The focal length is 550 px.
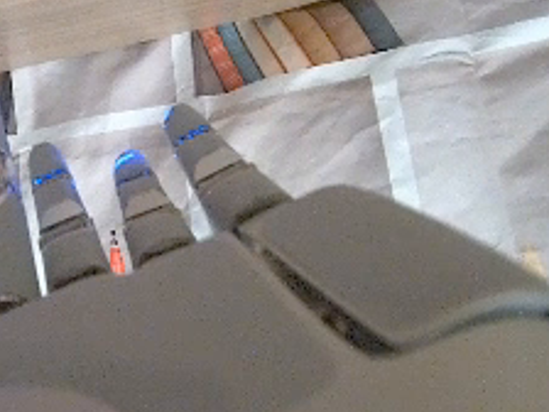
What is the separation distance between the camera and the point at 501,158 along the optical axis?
20.89 inches

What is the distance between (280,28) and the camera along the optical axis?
21.08 inches

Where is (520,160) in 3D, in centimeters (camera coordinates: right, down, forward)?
(17.7, -3.6, 53.1)

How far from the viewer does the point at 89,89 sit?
535 millimetres

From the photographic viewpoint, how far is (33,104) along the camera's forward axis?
531 millimetres

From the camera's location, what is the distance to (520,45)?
526 millimetres

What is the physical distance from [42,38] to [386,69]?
0.969 feet

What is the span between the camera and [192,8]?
0.474m

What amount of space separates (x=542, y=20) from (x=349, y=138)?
15.8 cm

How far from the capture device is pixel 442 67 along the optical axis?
52.5 cm

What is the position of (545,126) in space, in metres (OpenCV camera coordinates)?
(0.193, -0.061, 0.530)

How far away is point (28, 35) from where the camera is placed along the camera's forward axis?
43.3 centimetres

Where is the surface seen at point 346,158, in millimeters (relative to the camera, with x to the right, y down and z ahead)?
(54, -39, 526)

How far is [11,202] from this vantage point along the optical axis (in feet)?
0.375
